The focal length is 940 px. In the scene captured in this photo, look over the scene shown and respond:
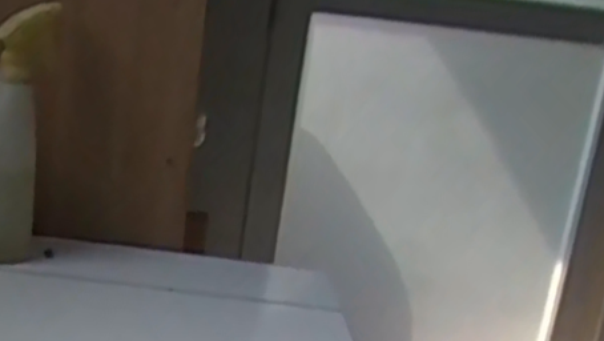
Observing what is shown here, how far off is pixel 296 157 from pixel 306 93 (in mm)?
154

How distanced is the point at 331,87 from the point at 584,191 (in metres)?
0.513

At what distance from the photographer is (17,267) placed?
85.1cm

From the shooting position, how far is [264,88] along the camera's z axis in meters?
1.678

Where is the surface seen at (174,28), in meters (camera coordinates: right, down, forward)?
(-0.119, -0.133, 0.879)

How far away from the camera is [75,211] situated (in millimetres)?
942

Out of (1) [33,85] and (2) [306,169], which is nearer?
(1) [33,85]

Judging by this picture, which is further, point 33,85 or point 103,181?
point 103,181

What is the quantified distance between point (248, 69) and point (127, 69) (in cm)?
76.4

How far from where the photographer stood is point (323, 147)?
71.19 inches

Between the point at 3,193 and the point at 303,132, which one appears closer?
the point at 3,193

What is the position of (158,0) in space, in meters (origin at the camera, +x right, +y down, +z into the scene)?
(-0.133, -0.157, 0.871)

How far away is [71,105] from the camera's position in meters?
0.910

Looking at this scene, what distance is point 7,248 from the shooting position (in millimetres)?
862

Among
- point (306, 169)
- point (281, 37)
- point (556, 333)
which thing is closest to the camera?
point (281, 37)

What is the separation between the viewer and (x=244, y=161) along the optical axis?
1660 millimetres

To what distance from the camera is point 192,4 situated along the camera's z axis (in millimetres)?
870

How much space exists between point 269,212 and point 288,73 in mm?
255

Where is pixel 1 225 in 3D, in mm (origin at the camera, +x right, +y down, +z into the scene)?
(-278, 51, 853)

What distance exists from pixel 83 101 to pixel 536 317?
1355mm

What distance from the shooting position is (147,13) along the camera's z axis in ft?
2.880

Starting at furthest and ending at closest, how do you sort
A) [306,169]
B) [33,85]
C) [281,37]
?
[306,169]
[281,37]
[33,85]

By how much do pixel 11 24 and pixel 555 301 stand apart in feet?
4.881
